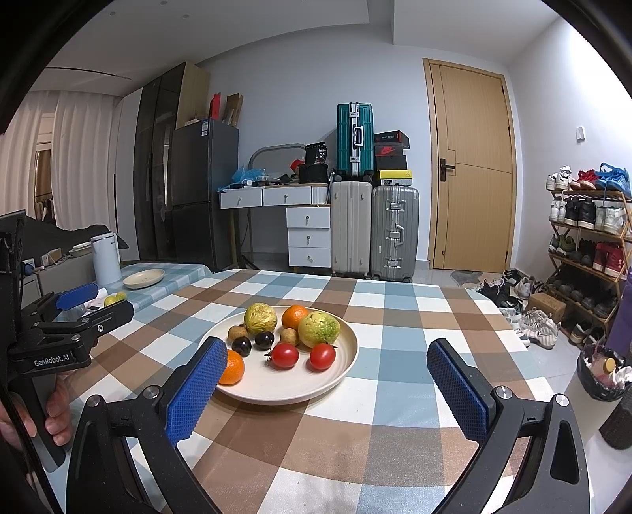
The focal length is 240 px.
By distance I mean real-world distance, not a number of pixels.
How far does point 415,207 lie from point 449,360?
1714 mm

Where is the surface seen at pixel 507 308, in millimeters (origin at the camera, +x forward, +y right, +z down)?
(1053, 989, 191)

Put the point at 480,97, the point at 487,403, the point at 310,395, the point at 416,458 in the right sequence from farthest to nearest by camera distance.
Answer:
the point at 480,97 > the point at 310,395 > the point at 416,458 > the point at 487,403

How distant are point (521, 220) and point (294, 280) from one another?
246.1cm

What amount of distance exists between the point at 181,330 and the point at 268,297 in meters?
0.19

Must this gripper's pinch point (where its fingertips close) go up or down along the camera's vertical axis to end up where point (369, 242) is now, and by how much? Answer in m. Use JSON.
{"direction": "up", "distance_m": 0.270}

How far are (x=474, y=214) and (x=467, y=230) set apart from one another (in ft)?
0.57

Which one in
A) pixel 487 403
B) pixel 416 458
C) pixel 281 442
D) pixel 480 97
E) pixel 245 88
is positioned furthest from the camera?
pixel 245 88

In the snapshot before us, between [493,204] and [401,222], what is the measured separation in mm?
1155

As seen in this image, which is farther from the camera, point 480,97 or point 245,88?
point 245,88

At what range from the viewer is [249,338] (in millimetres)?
320

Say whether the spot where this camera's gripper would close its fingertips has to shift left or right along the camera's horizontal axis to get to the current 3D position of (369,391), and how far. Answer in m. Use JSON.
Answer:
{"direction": "right", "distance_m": 0.044}

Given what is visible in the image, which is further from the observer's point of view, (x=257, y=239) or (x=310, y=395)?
(x=257, y=239)

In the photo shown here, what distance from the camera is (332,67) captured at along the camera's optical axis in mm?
1775

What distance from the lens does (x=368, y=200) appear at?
1.68m

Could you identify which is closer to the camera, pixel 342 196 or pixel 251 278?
pixel 251 278

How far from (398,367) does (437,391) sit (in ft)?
0.20

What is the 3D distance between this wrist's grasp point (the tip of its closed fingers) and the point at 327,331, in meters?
0.16

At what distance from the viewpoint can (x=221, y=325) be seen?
31.5cm

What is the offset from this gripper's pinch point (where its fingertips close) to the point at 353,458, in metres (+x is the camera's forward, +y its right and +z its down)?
(0.026, 0.020, 0.114)

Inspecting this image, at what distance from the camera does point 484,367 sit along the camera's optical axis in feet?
0.81

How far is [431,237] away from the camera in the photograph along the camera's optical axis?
7.032 ft

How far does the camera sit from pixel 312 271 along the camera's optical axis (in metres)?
2.00

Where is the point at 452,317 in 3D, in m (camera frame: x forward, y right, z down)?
(0.382, 0.219, 0.077)

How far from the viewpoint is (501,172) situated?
1779mm

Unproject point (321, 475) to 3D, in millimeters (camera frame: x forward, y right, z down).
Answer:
(139, -4, 155)

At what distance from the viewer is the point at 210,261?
2052 millimetres
